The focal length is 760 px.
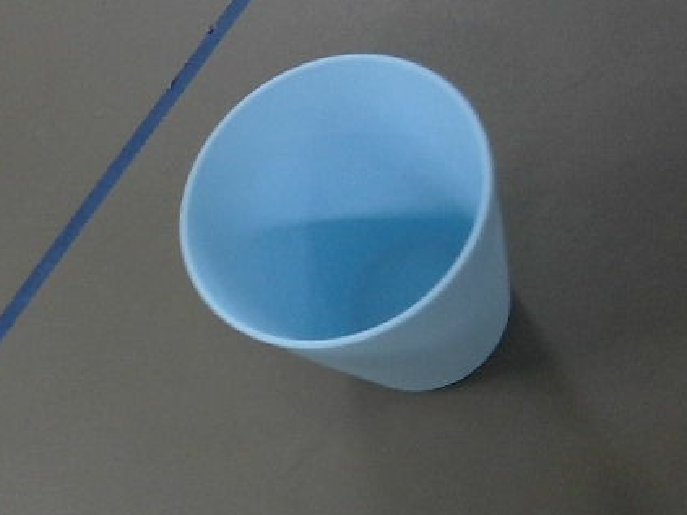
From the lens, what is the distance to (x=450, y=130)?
20.0cm

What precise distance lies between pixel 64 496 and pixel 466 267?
0.186 meters

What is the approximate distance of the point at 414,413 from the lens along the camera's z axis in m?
0.234

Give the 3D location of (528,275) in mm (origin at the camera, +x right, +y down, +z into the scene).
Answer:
(57, 6, 237)

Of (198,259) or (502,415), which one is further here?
(502,415)

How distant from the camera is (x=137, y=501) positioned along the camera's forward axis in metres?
0.258

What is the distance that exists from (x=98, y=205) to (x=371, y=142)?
158mm

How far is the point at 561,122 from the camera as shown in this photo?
0.833 ft

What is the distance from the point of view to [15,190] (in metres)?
0.346

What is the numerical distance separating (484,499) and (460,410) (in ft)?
0.087

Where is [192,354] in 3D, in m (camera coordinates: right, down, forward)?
(-0.055, 0.036, 0.273)

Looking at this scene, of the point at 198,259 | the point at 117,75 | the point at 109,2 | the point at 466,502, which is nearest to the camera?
the point at 198,259

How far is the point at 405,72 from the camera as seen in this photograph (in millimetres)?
190

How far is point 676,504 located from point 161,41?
27.9cm

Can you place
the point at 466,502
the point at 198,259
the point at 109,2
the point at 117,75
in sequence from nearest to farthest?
the point at 198,259 → the point at 466,502 → the point at 117,75 → the point at 109,2

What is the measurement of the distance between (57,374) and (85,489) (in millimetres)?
50

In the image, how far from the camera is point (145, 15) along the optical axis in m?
0.360

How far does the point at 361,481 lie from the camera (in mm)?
232

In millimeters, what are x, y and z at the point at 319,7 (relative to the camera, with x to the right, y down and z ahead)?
(-10, -105, 317)

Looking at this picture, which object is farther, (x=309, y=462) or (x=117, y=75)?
(x=117, y=75)

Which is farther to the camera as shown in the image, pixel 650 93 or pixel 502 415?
pixel 650 93

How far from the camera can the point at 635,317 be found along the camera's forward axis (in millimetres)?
221

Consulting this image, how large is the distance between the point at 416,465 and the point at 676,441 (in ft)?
0.233
